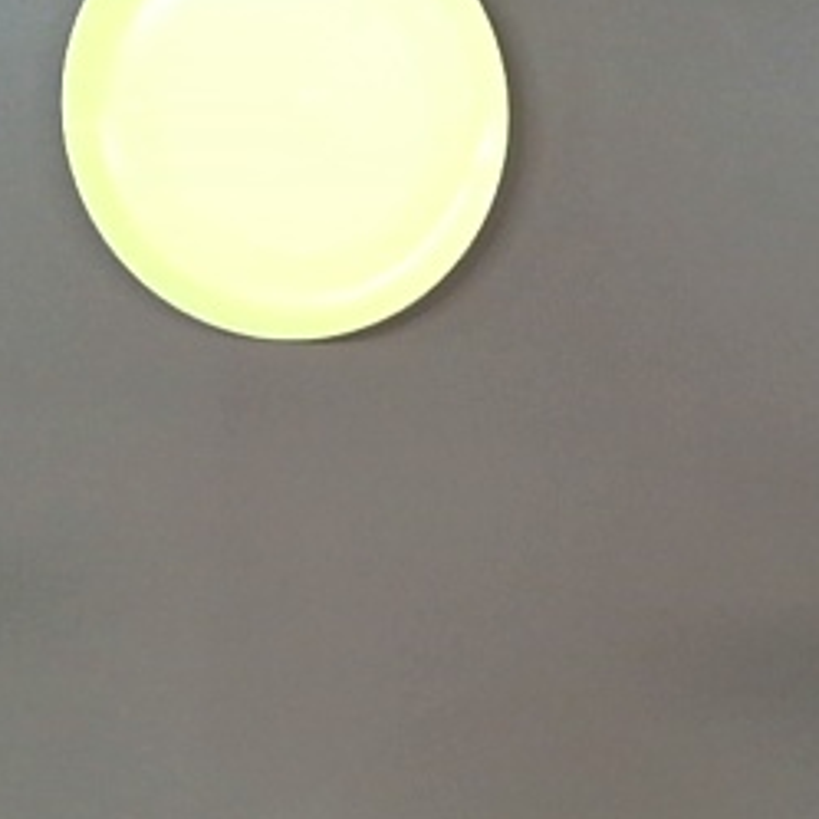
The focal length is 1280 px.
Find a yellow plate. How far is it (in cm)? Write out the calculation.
Location: (284, 80)
Endpoints: (64, 108), (508, 108)
Size in pixels = 508 - 64 = 444 px
True size ~ 18.7 cm
Distance = focal length * true size / size in pixels = 1280 * 18.7 / 444 = 53.9 cm
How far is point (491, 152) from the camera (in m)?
0.535
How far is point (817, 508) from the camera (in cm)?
57.8
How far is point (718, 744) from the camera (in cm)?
60.8
